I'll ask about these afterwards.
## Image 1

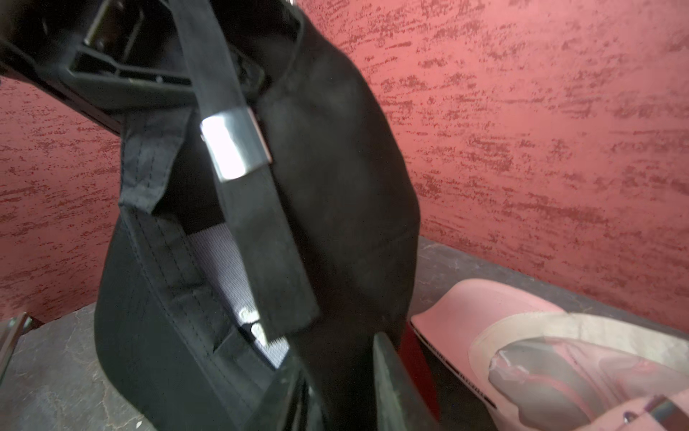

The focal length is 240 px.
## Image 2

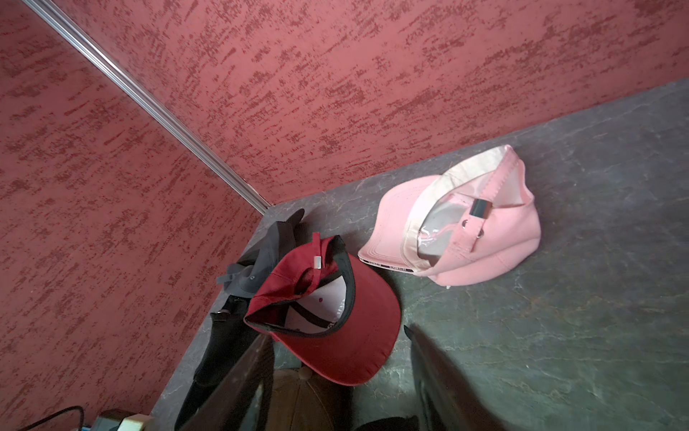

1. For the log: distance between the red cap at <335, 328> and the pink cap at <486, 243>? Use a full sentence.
The 3D distance between the red cap at <335, 328> and the pink cap at <486, 243> comes to 23.4 centimeters.
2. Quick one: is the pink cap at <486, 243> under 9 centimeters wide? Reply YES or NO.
NO
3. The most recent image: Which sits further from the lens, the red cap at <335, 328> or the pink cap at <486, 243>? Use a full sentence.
From the camera's viewpoint, the farther of the pink cap at <486, 243> and the red cap at <335, 328> is the red cap.
